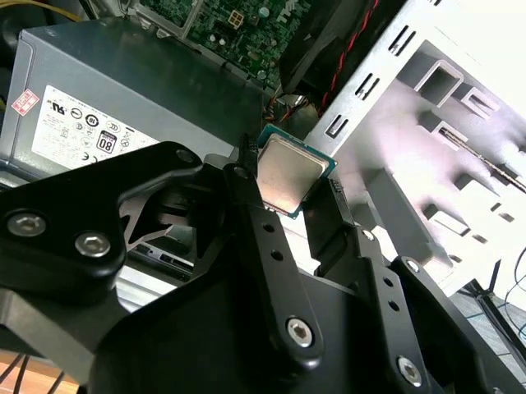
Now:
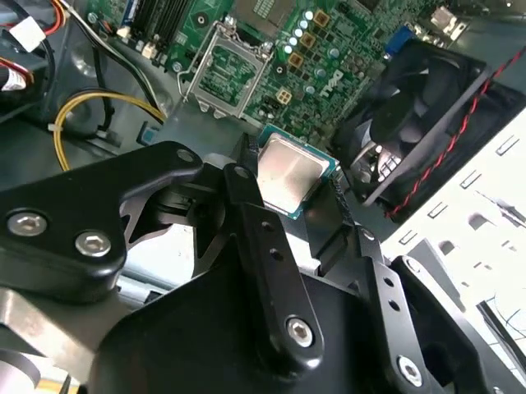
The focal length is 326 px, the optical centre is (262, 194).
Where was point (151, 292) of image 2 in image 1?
hidden
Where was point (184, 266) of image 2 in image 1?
hidden
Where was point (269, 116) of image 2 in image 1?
[221, 42]
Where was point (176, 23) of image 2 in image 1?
out of view
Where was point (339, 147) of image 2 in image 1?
[286, 61]
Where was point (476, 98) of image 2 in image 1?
out of view
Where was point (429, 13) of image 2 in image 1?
out of view
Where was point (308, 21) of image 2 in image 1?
out of view
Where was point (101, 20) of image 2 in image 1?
out of view
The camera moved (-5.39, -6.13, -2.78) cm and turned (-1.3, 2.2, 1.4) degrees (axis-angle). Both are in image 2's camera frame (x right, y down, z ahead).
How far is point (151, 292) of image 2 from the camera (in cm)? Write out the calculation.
In image 1: hidden, so can't triangulate
Depth by eye ≈ 21.1 cm
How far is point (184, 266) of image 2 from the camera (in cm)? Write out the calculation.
In image 1: hidden, so can't triangulate
Depth by eye ≈ 21.1 cm
